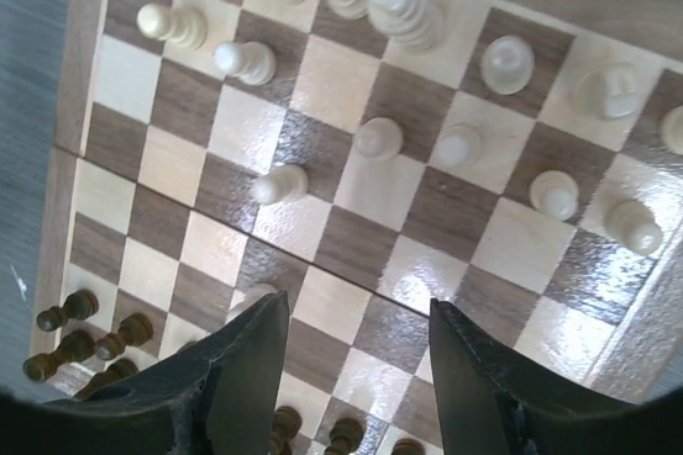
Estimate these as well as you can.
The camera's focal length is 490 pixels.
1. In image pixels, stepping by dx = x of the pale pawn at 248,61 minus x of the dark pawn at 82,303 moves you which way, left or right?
right
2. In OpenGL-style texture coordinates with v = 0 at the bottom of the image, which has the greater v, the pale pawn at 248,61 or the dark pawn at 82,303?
the pale pawn
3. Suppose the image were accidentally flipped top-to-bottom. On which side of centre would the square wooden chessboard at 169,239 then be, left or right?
left
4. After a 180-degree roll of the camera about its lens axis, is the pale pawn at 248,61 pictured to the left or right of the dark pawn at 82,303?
left
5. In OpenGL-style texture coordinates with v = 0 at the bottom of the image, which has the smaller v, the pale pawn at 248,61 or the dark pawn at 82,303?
the dark pawn
